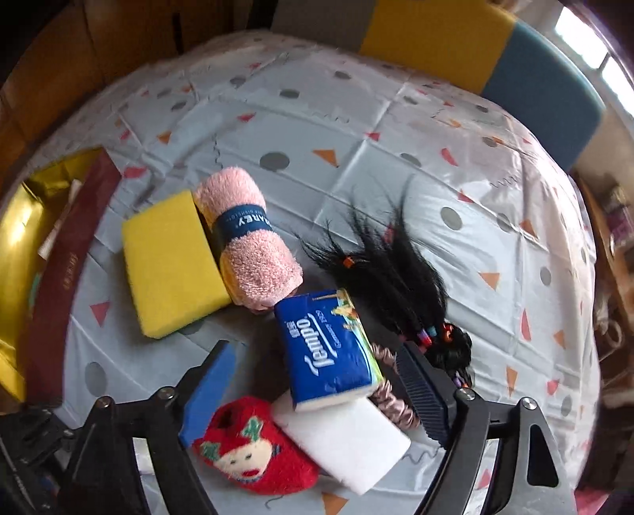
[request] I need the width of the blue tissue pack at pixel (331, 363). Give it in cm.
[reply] I'd put it at 4.9 cm.
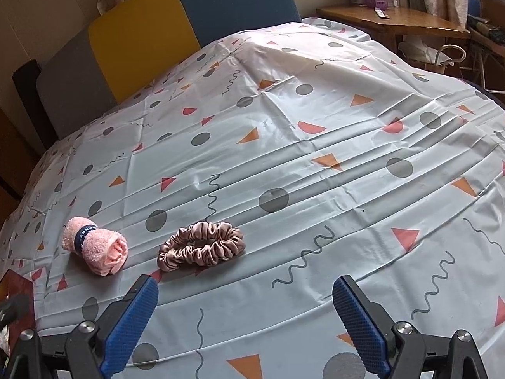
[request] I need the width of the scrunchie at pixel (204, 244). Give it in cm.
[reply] I'd put it at 4.3 cm.
